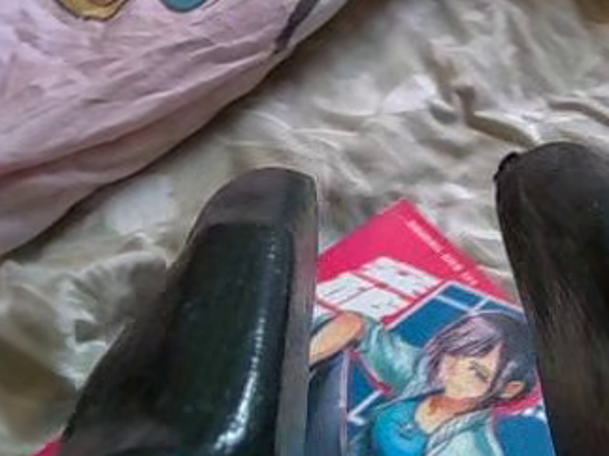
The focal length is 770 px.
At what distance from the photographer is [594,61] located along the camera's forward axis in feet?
1.496

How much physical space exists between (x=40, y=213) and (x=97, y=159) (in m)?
0.037

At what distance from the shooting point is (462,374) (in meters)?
0.342

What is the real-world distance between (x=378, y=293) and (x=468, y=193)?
8.4 centimetres

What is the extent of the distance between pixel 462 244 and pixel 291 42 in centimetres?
14.8

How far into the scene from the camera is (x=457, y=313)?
14.16 inches

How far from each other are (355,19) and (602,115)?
16.2 cm

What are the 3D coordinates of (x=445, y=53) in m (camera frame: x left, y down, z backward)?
(-0.086, -0.106, -0.452)

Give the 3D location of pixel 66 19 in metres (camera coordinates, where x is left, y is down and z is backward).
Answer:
(0.132, -0.117, -0.436)

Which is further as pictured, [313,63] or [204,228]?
[313,63]

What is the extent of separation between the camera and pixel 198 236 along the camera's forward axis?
0.079m

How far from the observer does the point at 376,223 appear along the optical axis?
393 millimetres

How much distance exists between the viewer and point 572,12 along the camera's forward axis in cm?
47.5

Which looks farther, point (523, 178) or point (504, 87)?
point (504, 87)

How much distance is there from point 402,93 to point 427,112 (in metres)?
0.018

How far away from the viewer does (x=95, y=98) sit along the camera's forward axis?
39.3cm

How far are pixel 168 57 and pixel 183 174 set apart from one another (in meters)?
0.062

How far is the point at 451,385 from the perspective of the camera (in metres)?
0.338

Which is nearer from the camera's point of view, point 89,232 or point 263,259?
point 263,259

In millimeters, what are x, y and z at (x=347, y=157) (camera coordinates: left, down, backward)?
(-23, -38, -408)

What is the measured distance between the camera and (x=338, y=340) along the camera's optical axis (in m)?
0.355

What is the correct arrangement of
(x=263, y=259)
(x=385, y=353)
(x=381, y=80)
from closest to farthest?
(x=263, y=259), (x=385, y=353), (x=381, y=80)

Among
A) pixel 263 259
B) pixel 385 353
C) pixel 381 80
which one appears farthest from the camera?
pixel 381 80
